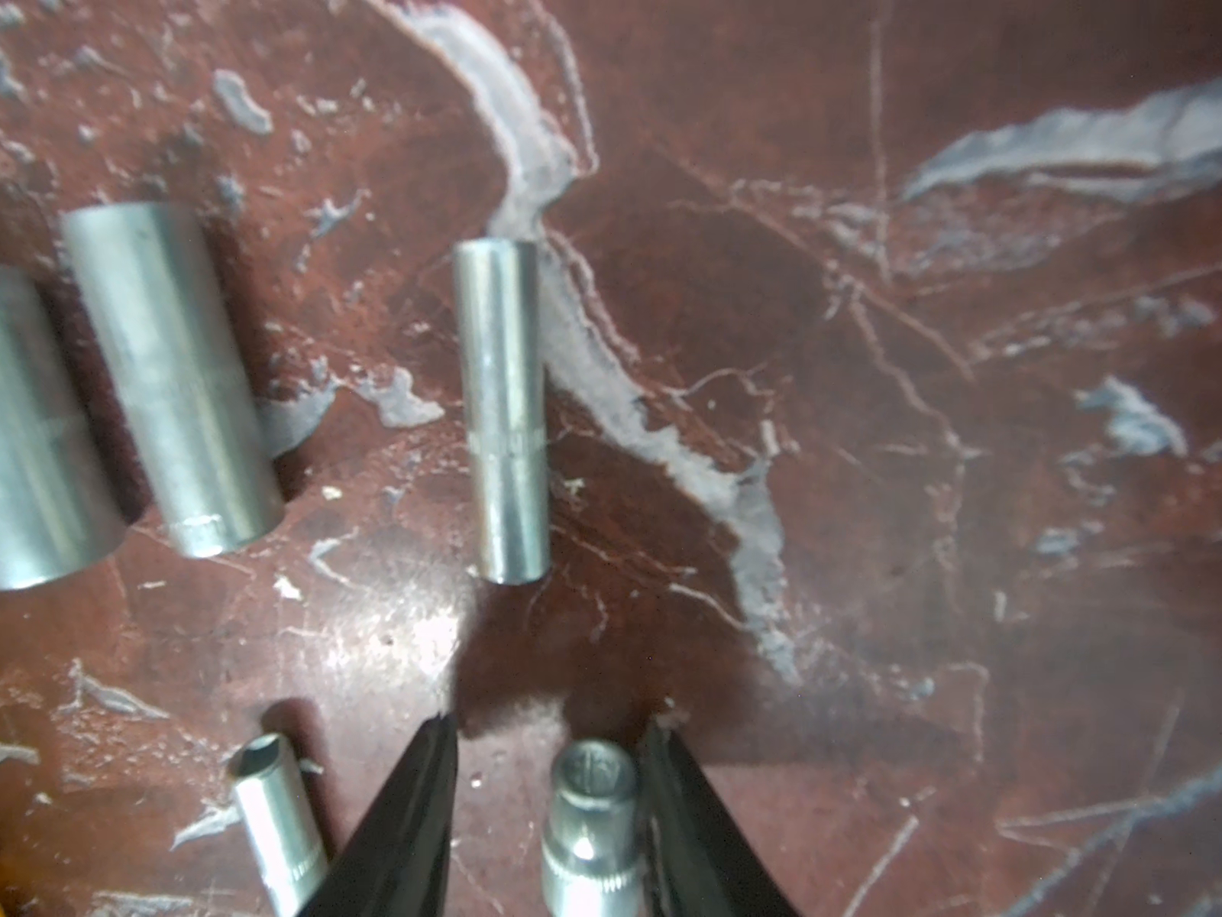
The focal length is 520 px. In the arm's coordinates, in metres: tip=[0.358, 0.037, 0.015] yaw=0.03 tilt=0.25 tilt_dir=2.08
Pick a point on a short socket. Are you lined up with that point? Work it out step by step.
Short socket: at (593, 792)
Where the gripper would land: (548, 725)
Error right in the image ~ 0.010 m
Error up in the image ~ -0.006 m
Image right, in the arm's axes = (cos(yaw), sin(yaw)) = (cos(0.03), sin(0.03)) = (1.000, 0.030)
Image up, in the arm's axes = (-sin(yaw), cos(yaw)) = (-0.030, 1.000)
Move = error right * image right + error up * image up = 0.010 * (1.000, 0.030) + (-0.006) * (-0.030, 1.000) = (0.010, -0.006) m
New position = tip + move = (0.358, 0.037) + (0.010, -0.006) = (0.368, 0.031) m
Distance to move = sqrt(0.010**2 + (-0.006)**2) = 0.012 m
Lined up (within 0.02 m)? 0.012 < 0.02, so yes
